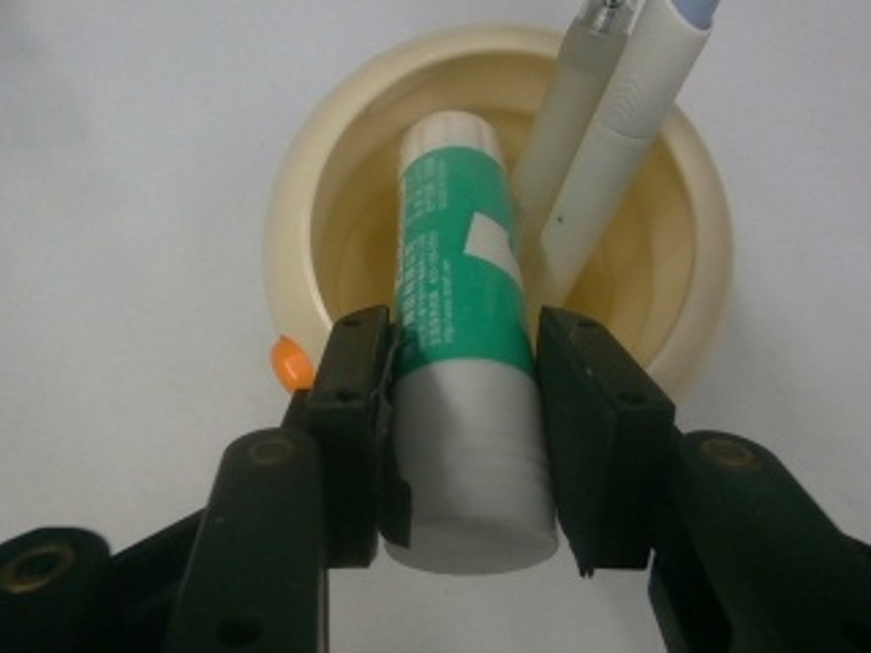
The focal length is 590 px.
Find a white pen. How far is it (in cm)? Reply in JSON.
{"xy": [670, 28], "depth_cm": 9.7}
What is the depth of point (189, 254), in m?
0.222
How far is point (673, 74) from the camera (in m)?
0.102
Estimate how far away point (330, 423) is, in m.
0.073
